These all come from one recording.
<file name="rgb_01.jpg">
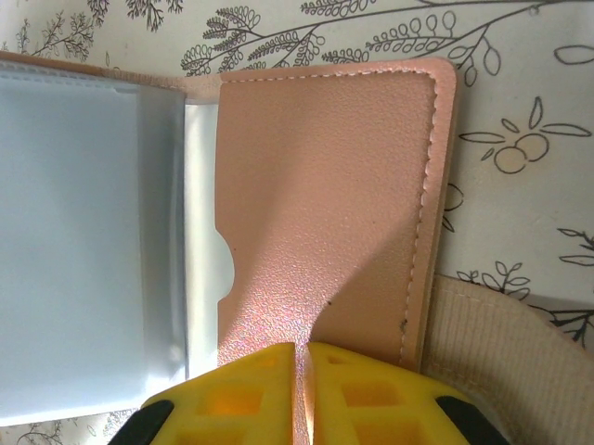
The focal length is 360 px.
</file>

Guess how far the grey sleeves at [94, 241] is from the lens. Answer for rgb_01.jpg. 9.4 cm
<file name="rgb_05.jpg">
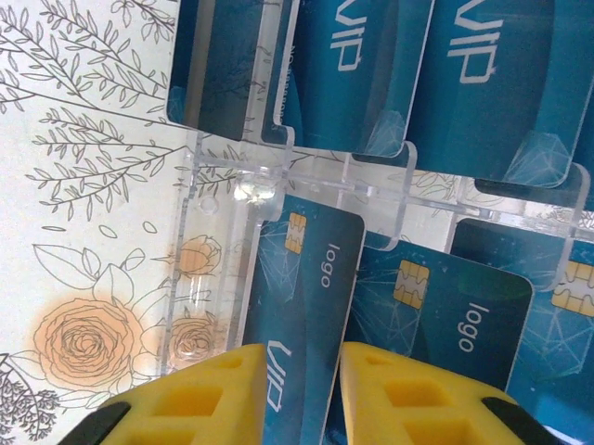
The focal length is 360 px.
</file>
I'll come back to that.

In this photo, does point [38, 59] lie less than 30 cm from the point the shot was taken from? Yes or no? yes
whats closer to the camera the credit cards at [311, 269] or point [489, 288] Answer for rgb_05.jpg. point [489, 288]
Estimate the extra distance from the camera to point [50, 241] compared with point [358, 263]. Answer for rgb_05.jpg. 4.2 cm
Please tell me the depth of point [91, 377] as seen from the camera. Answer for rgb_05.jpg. 15.0 cm
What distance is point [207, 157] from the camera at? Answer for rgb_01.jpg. 10.2 cm
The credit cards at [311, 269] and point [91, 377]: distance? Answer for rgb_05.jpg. 11.4 cm
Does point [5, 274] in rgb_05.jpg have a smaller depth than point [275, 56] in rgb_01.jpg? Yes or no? no
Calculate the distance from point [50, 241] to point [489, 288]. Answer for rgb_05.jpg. 14.9 cm
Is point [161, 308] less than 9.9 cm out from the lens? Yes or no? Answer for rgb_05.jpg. no
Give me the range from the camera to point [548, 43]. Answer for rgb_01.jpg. 6.0 cm
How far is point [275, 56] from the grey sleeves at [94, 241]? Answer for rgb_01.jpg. 6.7 cm
